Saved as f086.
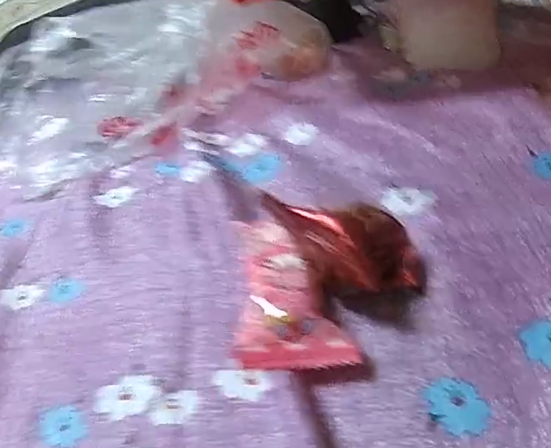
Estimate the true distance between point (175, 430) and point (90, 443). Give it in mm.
36mm
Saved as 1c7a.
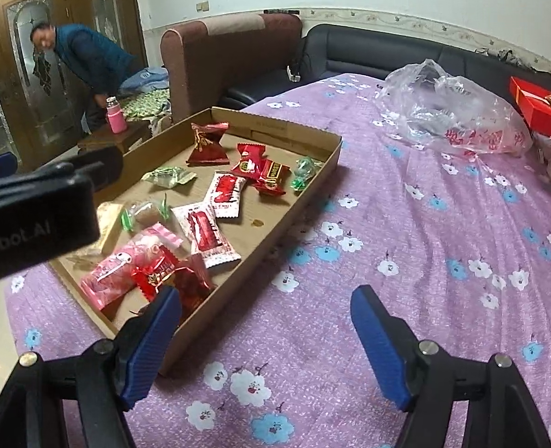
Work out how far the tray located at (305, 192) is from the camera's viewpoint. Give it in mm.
247mm
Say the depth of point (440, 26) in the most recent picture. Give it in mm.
1138mm
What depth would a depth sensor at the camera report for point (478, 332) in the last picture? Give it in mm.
168mm
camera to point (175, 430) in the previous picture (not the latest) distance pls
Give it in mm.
164mm
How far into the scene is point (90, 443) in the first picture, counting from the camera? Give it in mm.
166mm
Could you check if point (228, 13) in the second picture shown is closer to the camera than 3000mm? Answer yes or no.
yes
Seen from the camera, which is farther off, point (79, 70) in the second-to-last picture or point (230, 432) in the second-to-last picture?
point (79, 70) in the second-to-last picture
